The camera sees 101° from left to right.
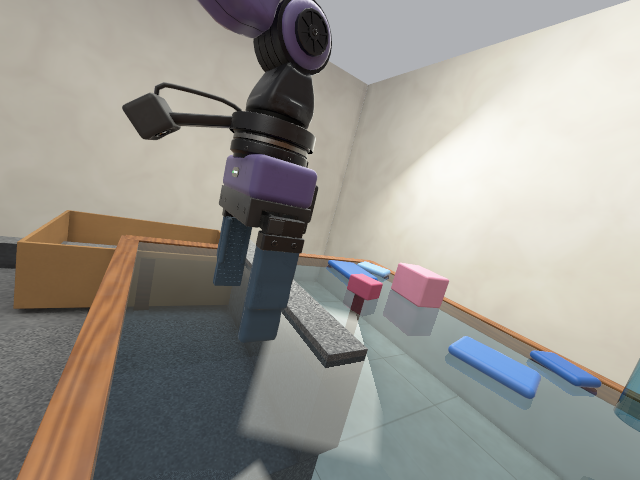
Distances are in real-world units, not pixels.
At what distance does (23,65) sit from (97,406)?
265.7 centimetres

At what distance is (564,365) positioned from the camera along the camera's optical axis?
0.95 m

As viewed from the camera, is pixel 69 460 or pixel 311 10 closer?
pixel 311 10

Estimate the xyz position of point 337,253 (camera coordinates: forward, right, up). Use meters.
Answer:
(3.342, 0.222, -0.171)

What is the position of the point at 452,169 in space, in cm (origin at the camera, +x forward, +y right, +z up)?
(218.5, 110.0, 58.5)

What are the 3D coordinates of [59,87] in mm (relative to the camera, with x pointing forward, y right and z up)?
(1936, -1917, 1122)

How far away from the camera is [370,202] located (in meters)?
2.95

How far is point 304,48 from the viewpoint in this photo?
187mm

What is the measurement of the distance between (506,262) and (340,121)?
7.677 ft

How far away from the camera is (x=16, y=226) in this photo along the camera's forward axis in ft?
6.62

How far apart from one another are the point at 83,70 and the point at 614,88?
346.7cm

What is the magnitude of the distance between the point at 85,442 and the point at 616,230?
85.22 inches

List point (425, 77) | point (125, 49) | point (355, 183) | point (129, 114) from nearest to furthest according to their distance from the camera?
point (129, 114)
point (125, 49)
point (425, 77)
point (355, 183)

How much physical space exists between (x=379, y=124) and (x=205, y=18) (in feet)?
6.24

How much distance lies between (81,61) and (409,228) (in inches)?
115.38

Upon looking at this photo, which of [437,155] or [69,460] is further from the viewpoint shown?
[437,155]

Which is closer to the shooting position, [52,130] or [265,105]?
[265,105]

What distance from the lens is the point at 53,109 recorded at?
195.1cm

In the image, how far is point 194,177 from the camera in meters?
2.54

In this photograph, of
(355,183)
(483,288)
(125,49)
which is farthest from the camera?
(355,183)

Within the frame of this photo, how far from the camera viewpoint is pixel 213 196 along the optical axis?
267.7 centimetres

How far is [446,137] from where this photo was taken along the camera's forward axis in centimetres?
226.5

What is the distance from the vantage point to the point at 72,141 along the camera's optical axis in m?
2.05
